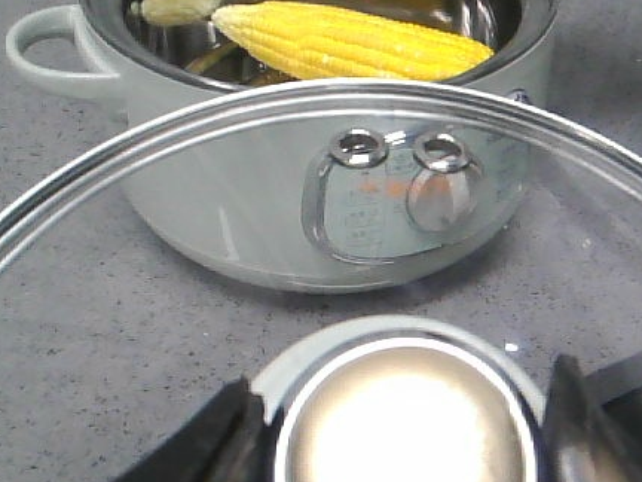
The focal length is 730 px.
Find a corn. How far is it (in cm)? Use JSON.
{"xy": [306, 40], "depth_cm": 42.8}
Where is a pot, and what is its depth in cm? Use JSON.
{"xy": [217, 209], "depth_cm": 34.4}
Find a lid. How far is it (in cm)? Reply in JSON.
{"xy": [485, 216], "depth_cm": 36.3}
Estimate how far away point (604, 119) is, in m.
0.54
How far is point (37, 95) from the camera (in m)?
0.52
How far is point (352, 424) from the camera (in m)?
0.11
